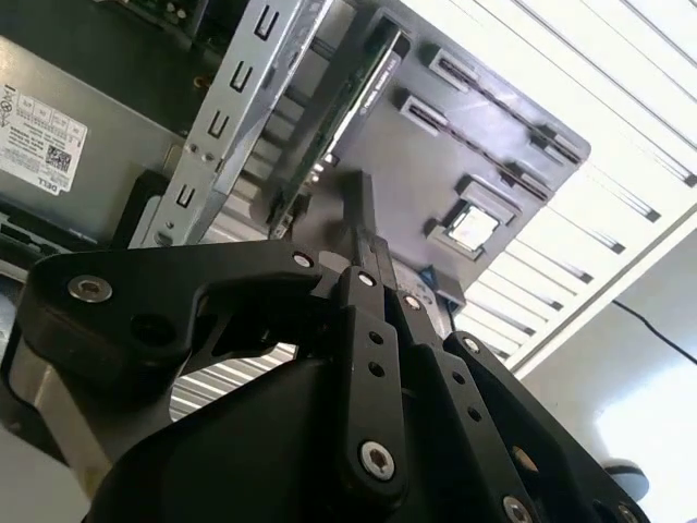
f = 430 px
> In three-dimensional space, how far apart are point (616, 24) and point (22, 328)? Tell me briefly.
I'd say 38.6 centimetres.
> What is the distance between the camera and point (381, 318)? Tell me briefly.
It's about 10.4 centimetres away.
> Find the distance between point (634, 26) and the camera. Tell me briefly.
Roughly 30.7 centimetres.
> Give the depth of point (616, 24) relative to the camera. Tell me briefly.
It's about 30.6 centimetres away.
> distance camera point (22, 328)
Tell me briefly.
I'd estimate 6.8 centimetres.
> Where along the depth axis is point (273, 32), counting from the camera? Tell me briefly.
Roughly 16.0 centimetres.
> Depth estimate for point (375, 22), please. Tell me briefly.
Depth: 27.2 centimetres.
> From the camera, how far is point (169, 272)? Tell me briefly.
The depth is 8.4 centimetres.
